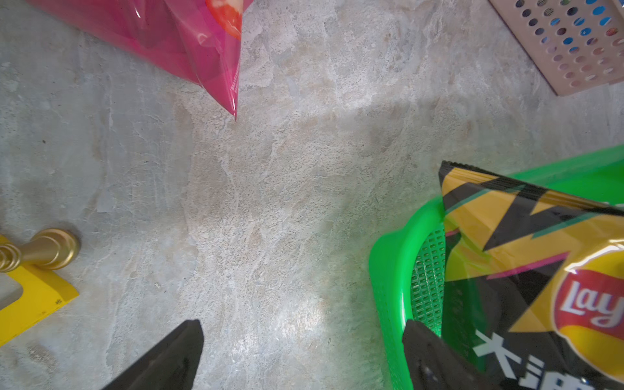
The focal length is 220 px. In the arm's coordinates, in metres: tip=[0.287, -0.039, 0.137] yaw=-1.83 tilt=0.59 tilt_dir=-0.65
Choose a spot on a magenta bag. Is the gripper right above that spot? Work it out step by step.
Magenta bag: at (185, 34)
Spot straight below the gripper: (273, 266)
Offset right in the picture ~ -0.062 m
Offset up in the picture ~ 0.146 m
Picture right, in the arm's axes = (cos(yaw), sin(yaw)) = (cos(-1.83), sin(-1.83)) = (-0.256, -0.967)
Picture up, in the arm's axes = (-sin(yaw), cos(yaw)) = (0.967, -0.256)
Move = offset right * picture right + offset up * picture up = -0.062 * (-0.256, -0.967) + 0.146 * (0.967, -0.256) = (0.157, 0.023) m
Goal = tip + move = (0.287, -0.039) + (0.157, 0.023) = (0.444, -0.016) m
Distance to move = sqrt(0.157**2 + 0.023**2) = 0.159 m
Lined up (within 0.02 m)? 0.159 >= 0.02, so no
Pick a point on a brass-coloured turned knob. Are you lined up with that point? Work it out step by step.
Brass-coloured turned knob: at (50, 251)
Spot straight below the gripper: (273, 266)
Offset right in the picture ~ -0.166 m
Offset up in the picture ~ 0.021 m
Picture right, in the arm's axes = (cos(yaw), sin(yaw)) = (cos(-1.83), sin(-1.83)) = (-0.256, -0.967)
Picture up, in the arm's axes = (-sin(yaw), cos(yaw)) = (0.967, -0.256)
Move = offset right * picture right + offset up * picture up = -0.166 * (-0.256, -0.967) + 0.021 * (0.967, -0.256) = (0.063, 0.155) m
Goal = tip + move = (0.287, -0.039) + (0.063, 0.155) = (0.350, 0.116) m
Distance to move = sqrt(0.063**2 + 0.155**2) = 0.167 m
Lined up (within 0.02 m)? 0.167 >= 0.02, so no
